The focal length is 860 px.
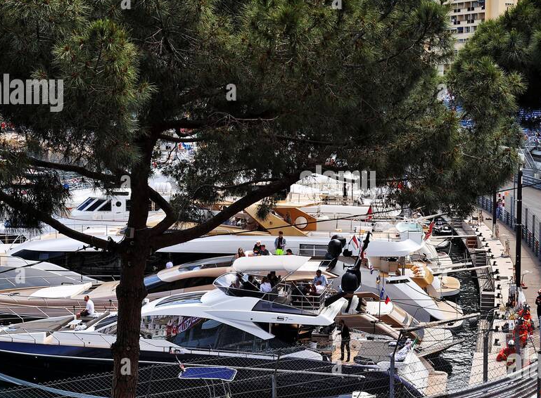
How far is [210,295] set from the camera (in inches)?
922

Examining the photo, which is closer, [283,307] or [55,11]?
[55,11]

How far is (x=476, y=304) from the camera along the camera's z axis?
3575 centimetres

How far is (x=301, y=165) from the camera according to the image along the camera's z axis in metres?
12.2

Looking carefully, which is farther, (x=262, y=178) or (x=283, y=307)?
(x=283, y=307)

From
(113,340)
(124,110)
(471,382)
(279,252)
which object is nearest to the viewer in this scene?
(124,110)

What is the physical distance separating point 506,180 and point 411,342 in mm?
10700

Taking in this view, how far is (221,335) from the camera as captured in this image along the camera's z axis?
22519 millimetres

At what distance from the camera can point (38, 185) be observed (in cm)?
1268

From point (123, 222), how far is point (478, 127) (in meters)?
30.2

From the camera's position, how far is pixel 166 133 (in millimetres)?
12535

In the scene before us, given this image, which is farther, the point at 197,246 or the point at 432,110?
the point at 197,246

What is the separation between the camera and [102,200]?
135 ft

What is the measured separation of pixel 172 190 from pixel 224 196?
23.4m

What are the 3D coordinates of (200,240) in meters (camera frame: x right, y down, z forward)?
(-2.94, 1.76, 36.56)

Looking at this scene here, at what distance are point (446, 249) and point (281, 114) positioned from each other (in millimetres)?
36877

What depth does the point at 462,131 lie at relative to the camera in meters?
12.4

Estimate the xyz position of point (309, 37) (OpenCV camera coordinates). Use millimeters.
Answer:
(495, -2017, 10821)

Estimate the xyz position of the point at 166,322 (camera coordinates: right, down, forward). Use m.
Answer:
(-2.84, 3.39, 23.87)

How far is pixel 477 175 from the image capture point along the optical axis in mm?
12238

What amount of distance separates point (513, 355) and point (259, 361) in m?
6.34

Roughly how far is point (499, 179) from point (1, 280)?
28.6m

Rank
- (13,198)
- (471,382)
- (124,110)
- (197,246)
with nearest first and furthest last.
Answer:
(124,110), (13,198), (471,382), (197,246)
